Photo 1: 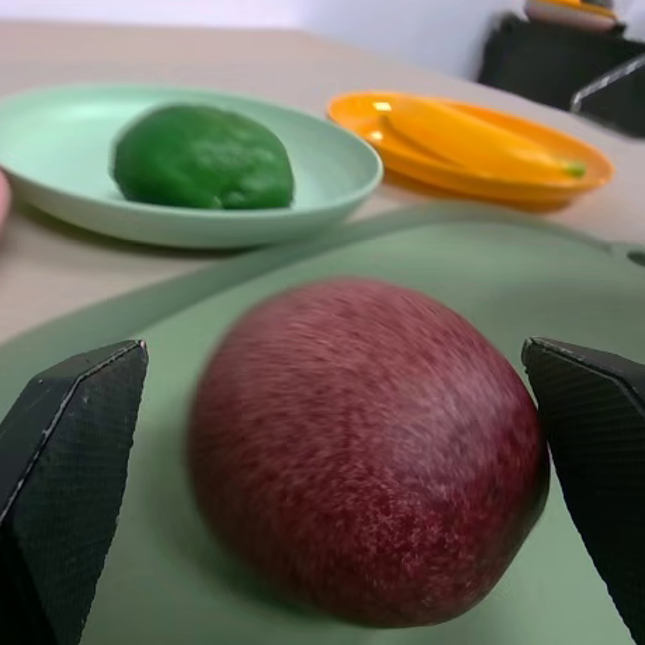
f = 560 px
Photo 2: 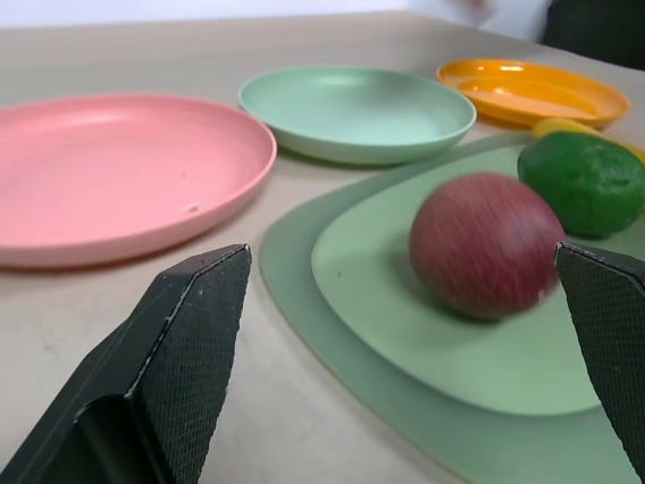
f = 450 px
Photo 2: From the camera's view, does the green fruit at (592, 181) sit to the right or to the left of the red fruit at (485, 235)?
Right
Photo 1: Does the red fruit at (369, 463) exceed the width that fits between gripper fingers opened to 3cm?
Yes
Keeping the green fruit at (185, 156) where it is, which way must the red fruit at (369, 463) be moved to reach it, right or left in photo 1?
Left
